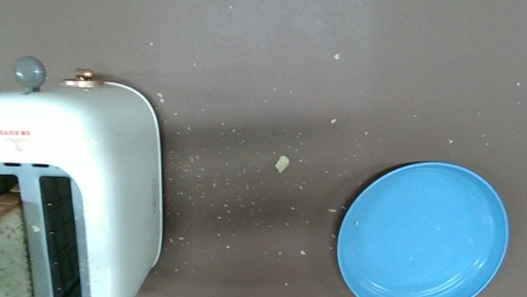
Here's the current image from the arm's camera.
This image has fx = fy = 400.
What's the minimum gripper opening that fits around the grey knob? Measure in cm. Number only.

2.3

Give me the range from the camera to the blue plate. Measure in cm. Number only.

48.4

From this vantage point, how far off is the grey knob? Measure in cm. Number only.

30.0

